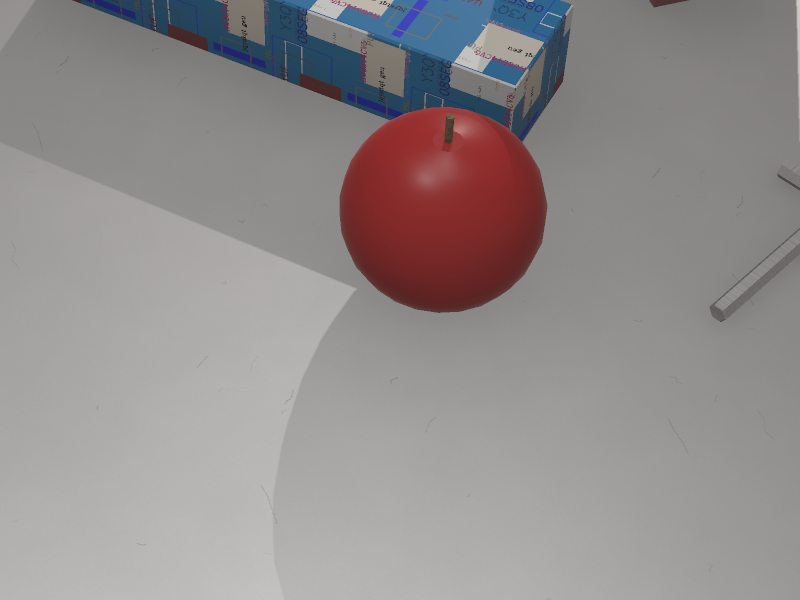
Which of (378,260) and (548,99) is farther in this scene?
(548,99)

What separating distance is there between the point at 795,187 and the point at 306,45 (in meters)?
0.176

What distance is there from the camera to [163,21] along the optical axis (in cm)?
63.0

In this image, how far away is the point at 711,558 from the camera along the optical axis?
0.498 m

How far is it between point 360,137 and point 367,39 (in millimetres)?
36

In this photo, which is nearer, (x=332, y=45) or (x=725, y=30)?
(x=332, y=45)

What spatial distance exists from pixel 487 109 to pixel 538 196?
6.6cm

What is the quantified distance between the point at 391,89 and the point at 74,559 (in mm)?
203

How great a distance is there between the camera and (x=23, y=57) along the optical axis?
0.626 m

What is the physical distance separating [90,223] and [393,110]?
11.3cm

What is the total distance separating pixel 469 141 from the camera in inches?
20.49

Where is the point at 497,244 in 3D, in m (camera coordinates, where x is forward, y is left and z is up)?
(0.517, -0.029, 0.017)

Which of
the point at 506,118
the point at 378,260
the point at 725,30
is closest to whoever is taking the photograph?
the point at 378,260

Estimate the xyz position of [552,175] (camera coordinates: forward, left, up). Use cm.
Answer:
(59.6, -5.3, 4.3)

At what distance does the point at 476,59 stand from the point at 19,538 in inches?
8.55

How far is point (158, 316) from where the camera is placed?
549mm

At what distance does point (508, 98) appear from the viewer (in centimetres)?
57.5

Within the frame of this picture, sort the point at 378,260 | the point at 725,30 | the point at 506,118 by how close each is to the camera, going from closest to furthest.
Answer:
1. the point at 378,260
2. the point at 506,118
3. the point at 725,30

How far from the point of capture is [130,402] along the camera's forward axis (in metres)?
0.527

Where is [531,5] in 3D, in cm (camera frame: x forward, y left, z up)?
(59.7, -4.5, 10.2)

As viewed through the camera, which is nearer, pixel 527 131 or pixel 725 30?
pixel 527 131

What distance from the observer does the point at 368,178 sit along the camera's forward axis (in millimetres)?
522

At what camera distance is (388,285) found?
0.528 metres
